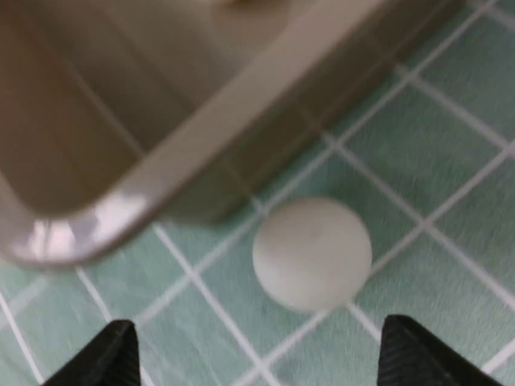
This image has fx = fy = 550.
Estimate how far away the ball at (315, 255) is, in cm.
18.8
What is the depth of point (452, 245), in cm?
18.2
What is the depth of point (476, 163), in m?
0.187
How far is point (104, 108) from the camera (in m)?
0.236
